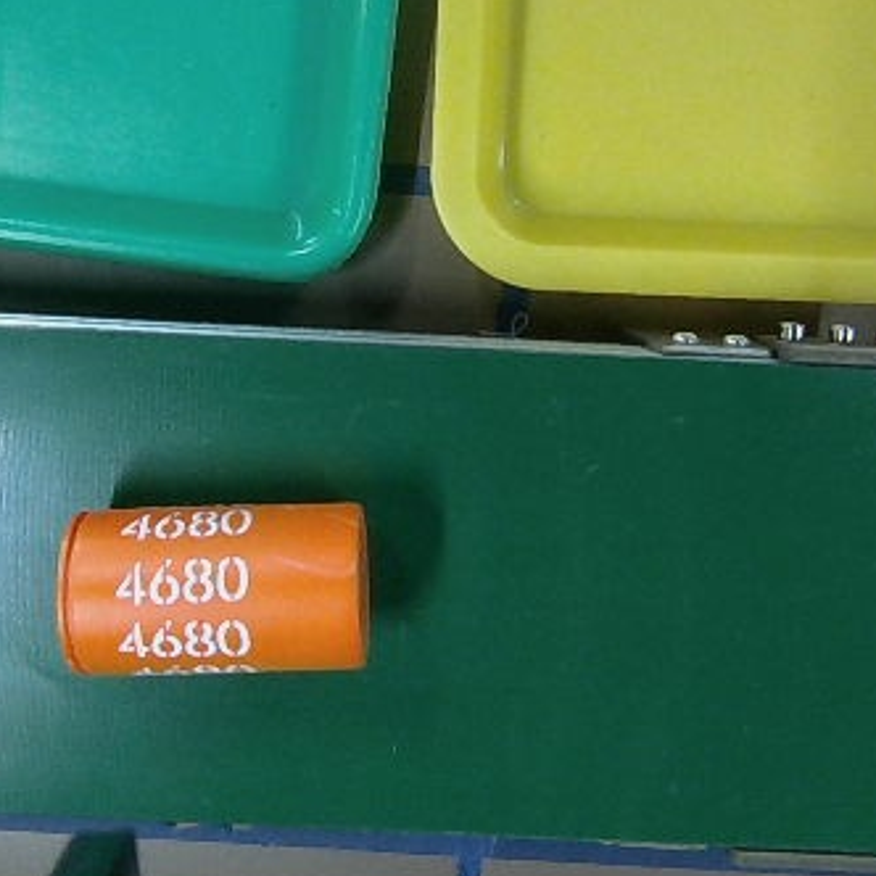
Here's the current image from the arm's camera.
With fingertips that can travel 800 mm in a straight line, would the gripper fail to reach the green tray @ <77, 11>?
No
Looking at this wrist camera image, in which direction, left or right, would the orange cylinder @ <164, 587> have to be shifted to sit in line with the gripper?
Right
